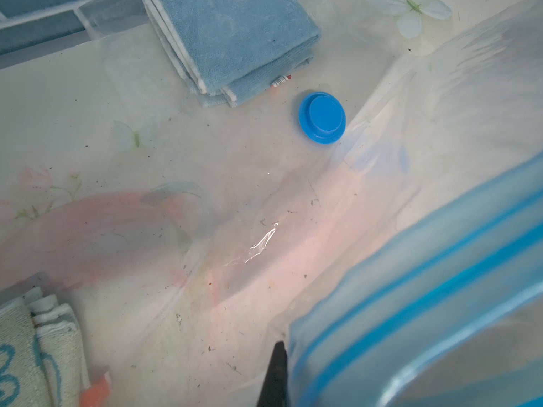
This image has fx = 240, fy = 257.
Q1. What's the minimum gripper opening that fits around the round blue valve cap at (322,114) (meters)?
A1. Side to side, the width of the round blue valve cap at (322,114) is about 0.050 metres.

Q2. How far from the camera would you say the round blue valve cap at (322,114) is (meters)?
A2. The round blue valve cap at (322,114) has a depth from the camera of 0.252 metres.

